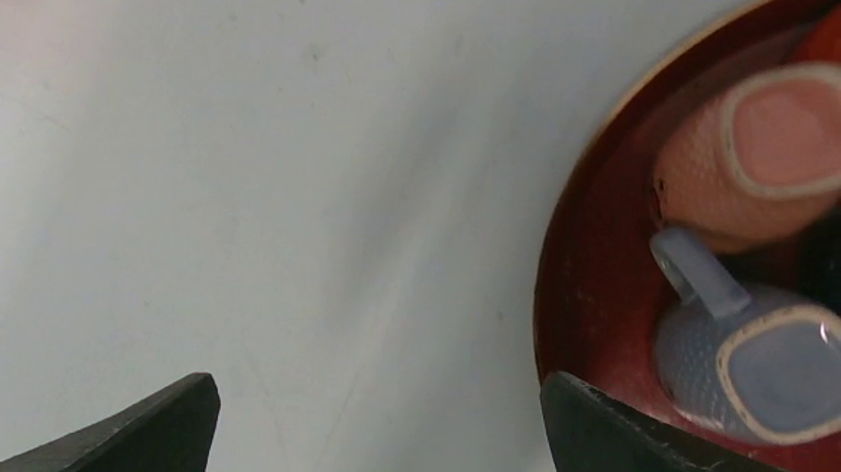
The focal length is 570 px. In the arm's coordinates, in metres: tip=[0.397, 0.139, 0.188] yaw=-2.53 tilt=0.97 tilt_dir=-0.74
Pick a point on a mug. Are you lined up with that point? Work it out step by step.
Mug: at (745, 353)
Where the gripper would land if lowered vertically: (476, 363)
Gap right in the picture ≈ 0.105 m
Gap up in the picture ≈ 0.006 m
Picture right, in the arm's axes = (cos(yaw), sin(yaw)) = (cos(-2.53), sin(-2.53)) = (-0.819, -0.574)
Picture up, in the arm's axes = (-sin(yaw), cos(yaw)) = (0.574, -0.819)
Move = gap right · picture right + gap up · picture up = 0.105 · (-0.819, -0.574) + 0.006 · (0.574, -0.819) = (-0.083, -0.065) m
Goal = tip + move = (0.397, 0.139) + (-0.083, -0.065) = (0.314, 0.074) m
Length of the move = √((-0.083)² + (-0.065)²) = 0.105 m
Lined up (within 0.02 m)? 0.105 ≥ 0.02, so no
